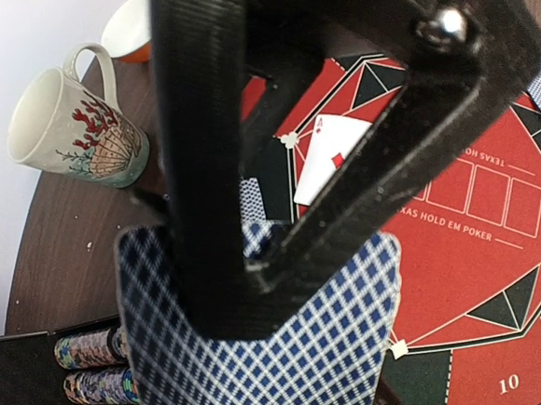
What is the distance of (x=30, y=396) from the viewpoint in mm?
249

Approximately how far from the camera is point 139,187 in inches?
12.90

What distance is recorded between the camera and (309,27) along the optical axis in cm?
8.9

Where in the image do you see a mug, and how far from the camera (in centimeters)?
(76, 131), 22.6 centimeters

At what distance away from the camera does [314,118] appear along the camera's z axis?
0.28 meters

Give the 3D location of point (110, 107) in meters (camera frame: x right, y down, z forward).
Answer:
(-0.160, -0.096, 0.277)

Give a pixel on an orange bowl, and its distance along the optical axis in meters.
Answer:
[131, 24], 0.350 meters

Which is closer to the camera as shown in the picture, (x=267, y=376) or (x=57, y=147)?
(x=267, y=376)

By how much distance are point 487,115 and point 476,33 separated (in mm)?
14

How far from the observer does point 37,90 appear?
0.763ft

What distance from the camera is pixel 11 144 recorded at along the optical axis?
222mm

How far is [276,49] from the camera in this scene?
109 millimetres

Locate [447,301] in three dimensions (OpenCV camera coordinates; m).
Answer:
(0.142, 0.079, 0.216)

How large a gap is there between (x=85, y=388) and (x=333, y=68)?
1.371 ft

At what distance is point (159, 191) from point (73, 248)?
15.7 centimetres

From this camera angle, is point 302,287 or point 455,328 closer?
point 302,287

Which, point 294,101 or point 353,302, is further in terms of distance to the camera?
point 294,101

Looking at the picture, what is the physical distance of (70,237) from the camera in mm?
350

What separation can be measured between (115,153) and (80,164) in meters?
0.04
